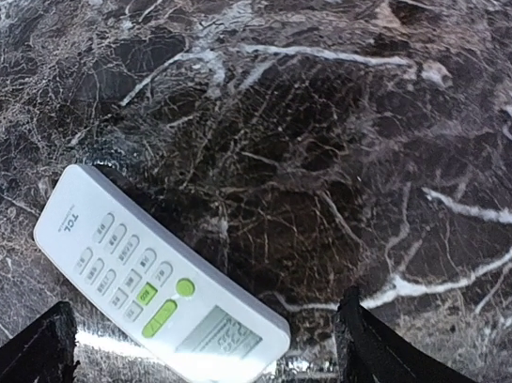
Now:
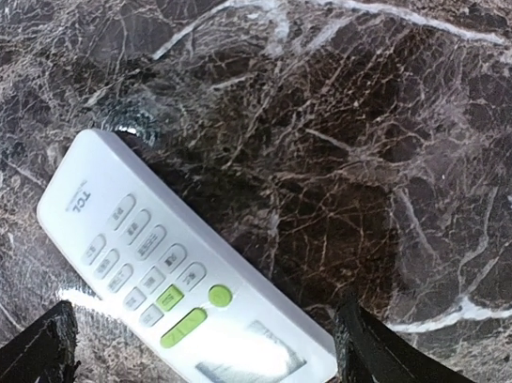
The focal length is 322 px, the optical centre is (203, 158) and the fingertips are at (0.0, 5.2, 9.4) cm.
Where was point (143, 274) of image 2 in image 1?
[124, 276]
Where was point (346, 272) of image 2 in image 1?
[287, 263]
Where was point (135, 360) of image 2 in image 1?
[123, 359]
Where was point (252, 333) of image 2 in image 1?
[215, 317]
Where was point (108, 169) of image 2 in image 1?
[91, 195]
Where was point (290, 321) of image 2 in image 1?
[245, 305]
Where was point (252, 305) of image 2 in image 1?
[212, 293]
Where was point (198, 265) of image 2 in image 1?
[166, 264]
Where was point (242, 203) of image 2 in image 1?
[198, 214]
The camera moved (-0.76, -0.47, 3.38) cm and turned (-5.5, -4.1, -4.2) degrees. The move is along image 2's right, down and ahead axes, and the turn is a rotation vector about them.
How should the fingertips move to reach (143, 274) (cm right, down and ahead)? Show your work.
Same point in image 1: (124, 276)
Lens distortion: small
Corrected for the turn = (124, 276) rotated by (5.5, 4.1, 4.2) degrees = (143, 236)
Shift in y = 236 - 274 = -38 px
Pixels from centre = 236 - 158 = 78 px
Depth = (focal length × move down - pixels from centre × move ahead) / shift = (322 × (-0.47) - 78 × 3.38) / (-38) = (-151.34 - 263.64) / (-38) = -414.98 / (-38) = 10.9 cm
Right of the camera ≈ -2.2 cm
Down from the camera ≈ 4.2 cm
Offset = (right, down, depth) - fingertips = (-2.2, 4.2, 10.9) - (0.0, 5.2, 9.4) = (-2.2, -1.0, 1.5) cm
Would the fingertips close on that exact spot? no
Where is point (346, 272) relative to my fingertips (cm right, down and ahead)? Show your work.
Same point in image 1: (287, 263)
Lens distortion: too large to triangulate
Depth ≈ 10.6 cm
Right of the camera ≈ 5.3 cm
Down from the camera ≈ 4.2 cm
Offset = (right, down, depth) - fingertips = (5.3, 4.2, 10.6) - (0.0, 5.2, 9.4) = (5.3, -1.0, 1.2) cm
Would the fingertips close on that exact spot? no
